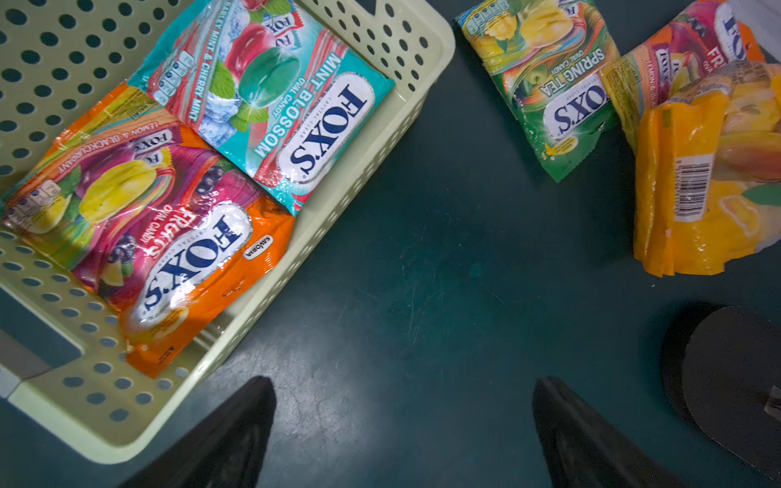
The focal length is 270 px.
sideways and up-down fingertip shift to the yellow bag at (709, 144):
right by 9.1 in; up by 2.2 in
fingertip aim correction toward the perforated plastic basket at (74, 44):
left by 8.4 in; up by 4.5 in
the perforated plastic basket distance from viewpoint:
7.0 in
